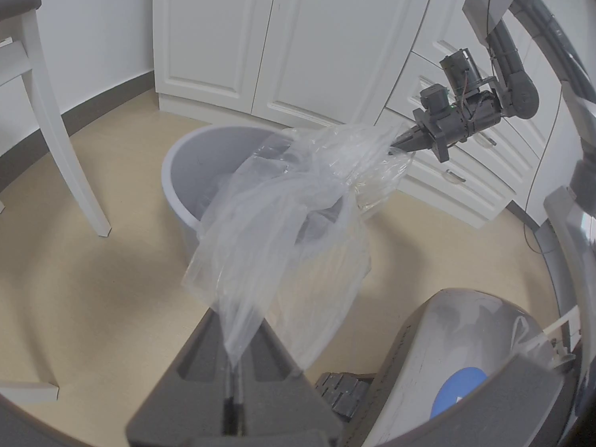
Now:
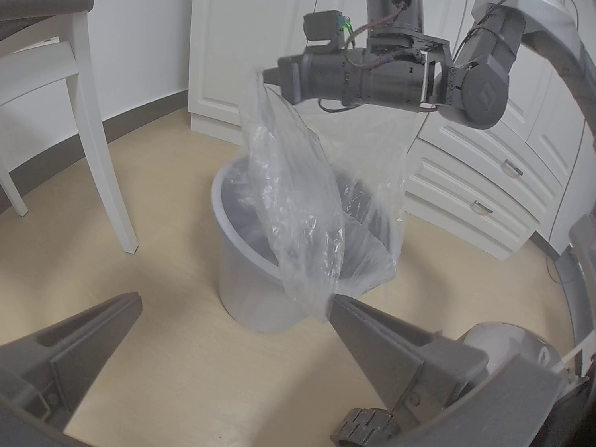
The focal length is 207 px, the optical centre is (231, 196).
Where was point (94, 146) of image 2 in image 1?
[56, 139]
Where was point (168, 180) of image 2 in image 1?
[137, 162]
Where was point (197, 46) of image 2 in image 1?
[159, 26]
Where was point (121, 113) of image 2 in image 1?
[89, 99]
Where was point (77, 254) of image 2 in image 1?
[54, 243]
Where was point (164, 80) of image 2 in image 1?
[130, 63]
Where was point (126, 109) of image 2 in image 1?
[93, 95]
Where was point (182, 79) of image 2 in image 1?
[148, 60]
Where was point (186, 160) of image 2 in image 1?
[156, 141]
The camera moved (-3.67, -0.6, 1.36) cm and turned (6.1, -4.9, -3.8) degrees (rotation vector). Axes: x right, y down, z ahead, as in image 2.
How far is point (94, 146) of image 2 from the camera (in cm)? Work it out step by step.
Same point in image 1: (56, 139)
Lens distortion: too large to triangulate
Depth by eye ≈ 24.2 cm
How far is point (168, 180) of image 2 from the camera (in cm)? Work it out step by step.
Same point in image 1: (137, 162)
Lens distortion: small
With the camera's turn undone = (137, 162) rotated by (-6.1, 4.9, 3.8) degrees = (160, 180)
Shift in x = 160 − 168 = -8 px, too small to triangulate
Depth by eye ≈ 60.4 cm
